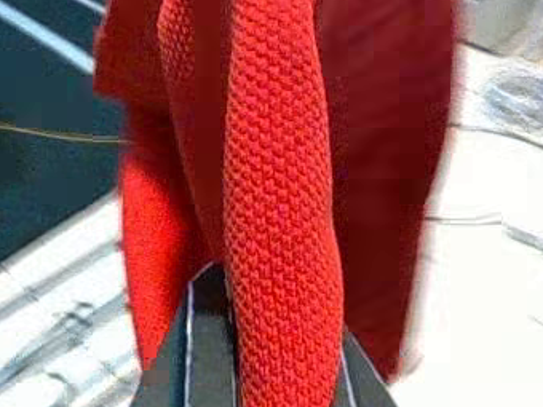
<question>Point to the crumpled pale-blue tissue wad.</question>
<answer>not in frame</answer>
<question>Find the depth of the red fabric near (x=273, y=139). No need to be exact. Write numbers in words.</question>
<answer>seven centimetres</answer>
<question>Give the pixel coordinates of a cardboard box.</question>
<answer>no cardboard box in view</answer>
